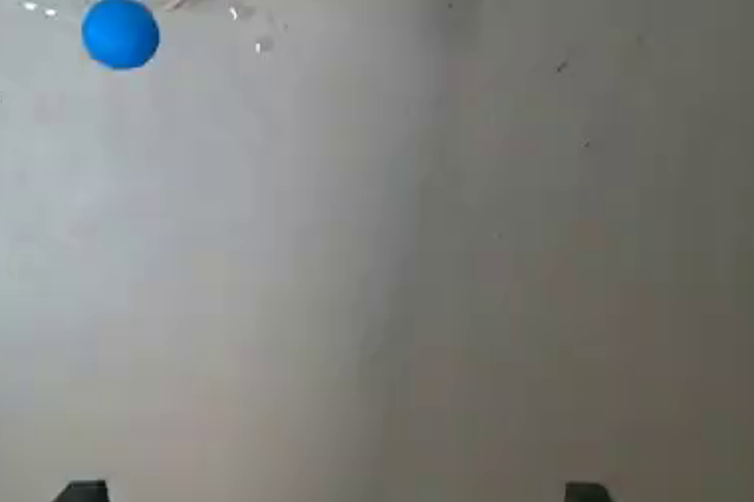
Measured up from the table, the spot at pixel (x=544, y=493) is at 0 in.
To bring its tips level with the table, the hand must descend 16 in.
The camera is 21 in above the table.
